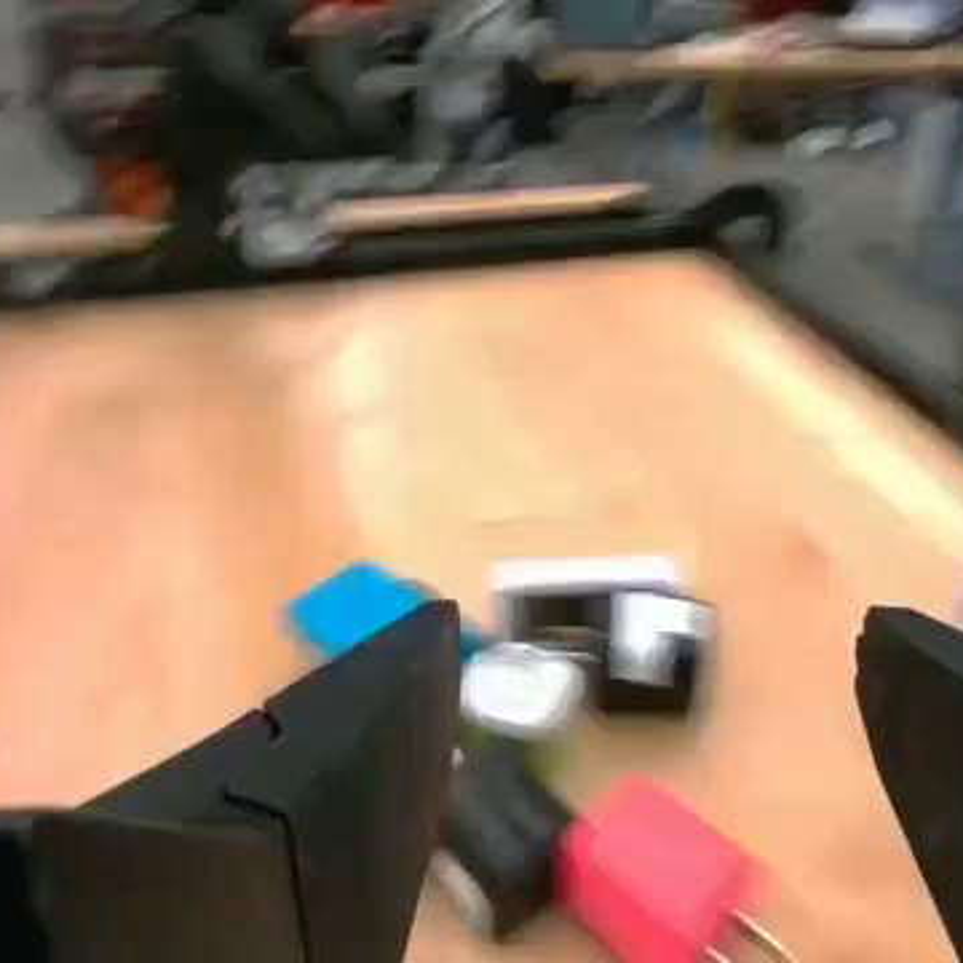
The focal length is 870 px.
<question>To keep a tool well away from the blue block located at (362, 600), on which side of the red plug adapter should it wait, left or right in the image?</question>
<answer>right</answer>
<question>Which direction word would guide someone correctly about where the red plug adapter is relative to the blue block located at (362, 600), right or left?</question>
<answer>right</answer>
